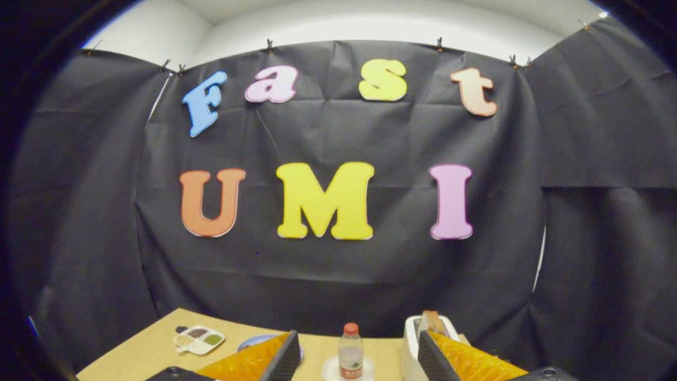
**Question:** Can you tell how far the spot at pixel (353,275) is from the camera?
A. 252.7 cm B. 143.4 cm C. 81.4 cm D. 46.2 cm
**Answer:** C.

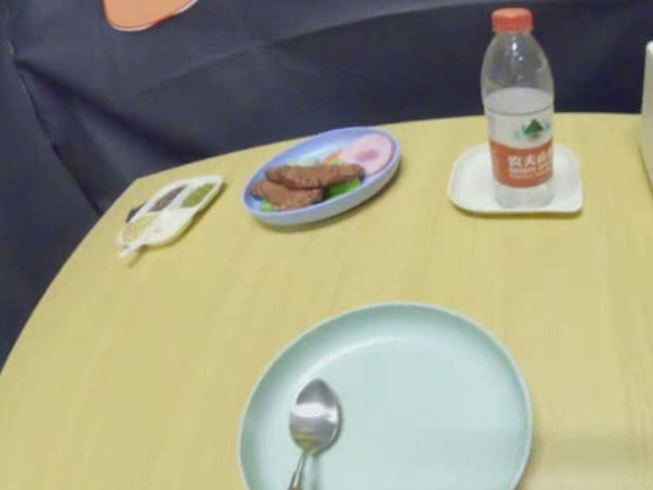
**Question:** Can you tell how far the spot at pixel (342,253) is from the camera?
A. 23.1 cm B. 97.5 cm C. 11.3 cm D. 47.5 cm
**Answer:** D.

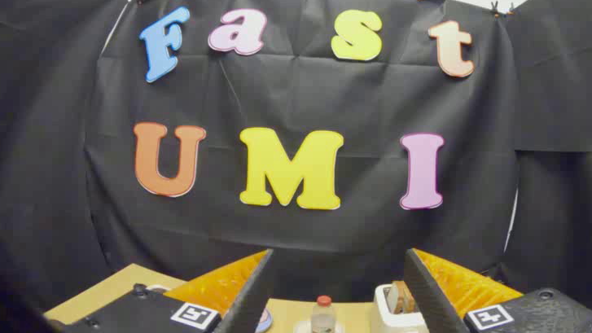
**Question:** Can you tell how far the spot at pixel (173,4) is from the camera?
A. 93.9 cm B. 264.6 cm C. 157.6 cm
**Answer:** A.

